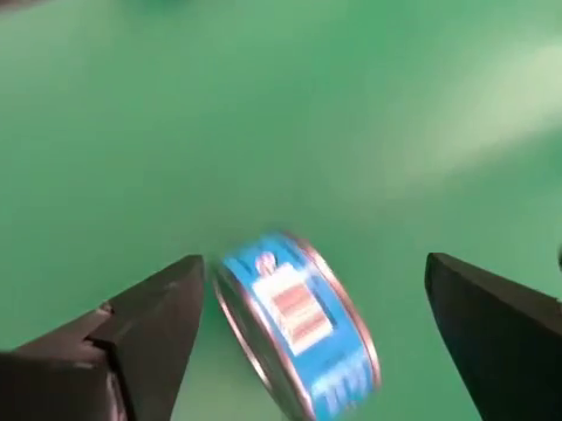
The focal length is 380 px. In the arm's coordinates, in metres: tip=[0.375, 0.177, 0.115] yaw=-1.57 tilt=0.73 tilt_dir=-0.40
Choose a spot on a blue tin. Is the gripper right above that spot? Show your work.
Blue tin: pixel (297, 322)
Spot straight below the gripper: (274, 284)
Error right in the image ≈ 0.009 m
Error up in the image ≈ -0.013 m
Image right, in the arm's axes = (cos(yaw), sin(yaw)) = (cos(-1.57), sin(-1.57)) = (0.001, -1.000)
Image up, in the arm's axes = (-sin(yaw), cos(yaw)) = (1.000, 0.001)
Move = error right × image right + error up × image up = 0.009 × (0.001, -1.000) + (-0.013) × (1.000, 0.001) = (-0.013, -0.009) m
Target = tip + move = (0.375, 0.177) + (-0.013, -0.009) = (0.362, 0.168) m
Length of the move = √((-0.013)² + (-0.009)²) = 0.016 m
Lined up (within 0.02 m)? 0.016 < 0.02, so yes
